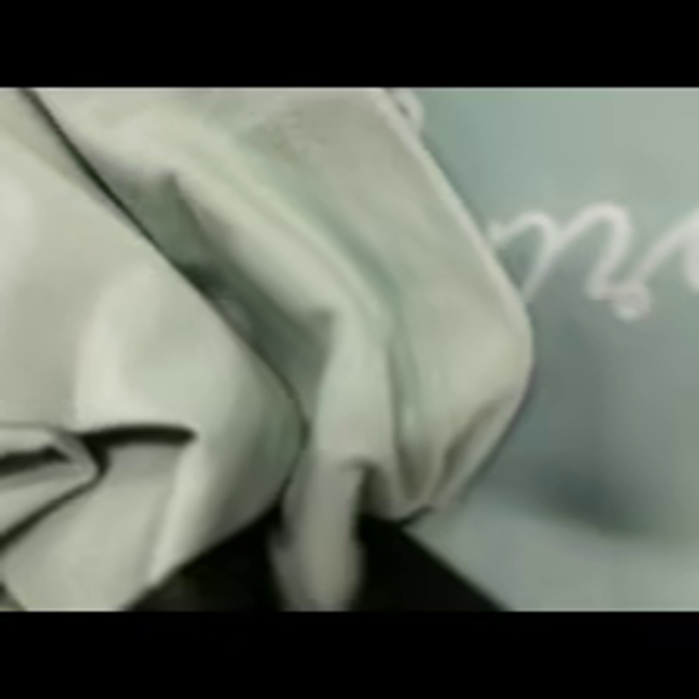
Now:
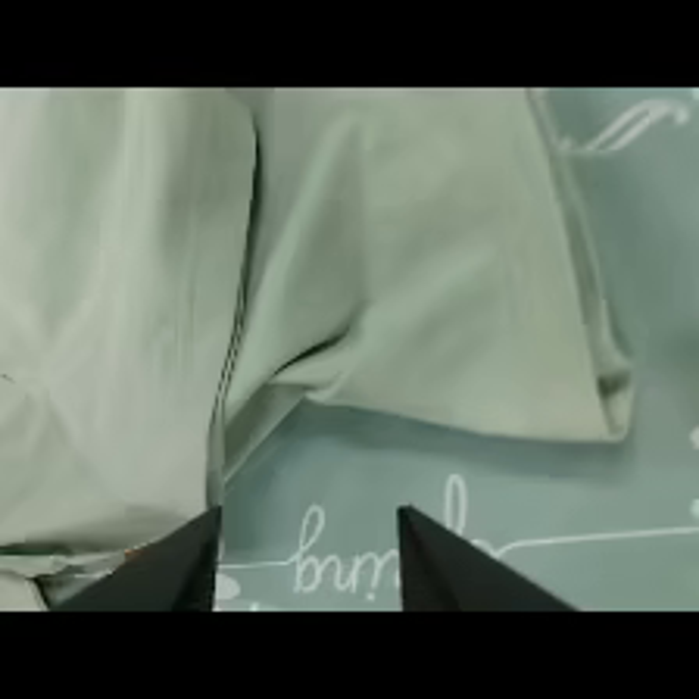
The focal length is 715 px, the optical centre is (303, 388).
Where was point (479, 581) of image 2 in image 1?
on the gripper
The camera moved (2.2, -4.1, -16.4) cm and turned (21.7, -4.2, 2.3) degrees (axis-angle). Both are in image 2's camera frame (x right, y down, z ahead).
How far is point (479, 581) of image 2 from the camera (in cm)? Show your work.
Match in image 1: it moves with the camera, so can't triangulate
Estimated depth ~ 14.4 cm
